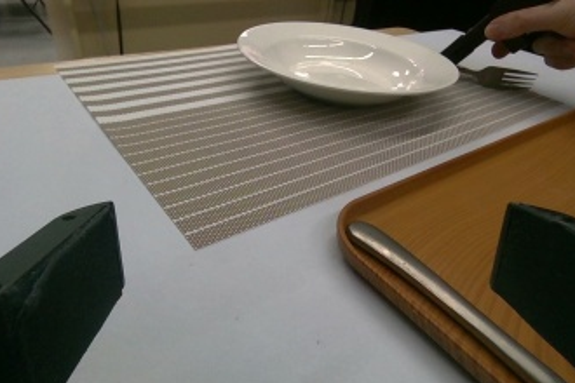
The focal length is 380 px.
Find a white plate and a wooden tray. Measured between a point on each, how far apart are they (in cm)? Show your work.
White plate: pixel (352, 65), depth ≈ 42.7 cm
Wooden tray: pixel (560, 167), depth ≈ 28.9 cm
Gap across the image ≈ 18.4 cm
Depth gap = 42.7 − 28.9 = 13.8 cm
Distance = √(gap across the image² + depth gap²) = √(18.4² + 13.8²) = 23.0 cm
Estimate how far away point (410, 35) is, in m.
0.609
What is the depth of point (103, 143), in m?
0.264
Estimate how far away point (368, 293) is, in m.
0.180
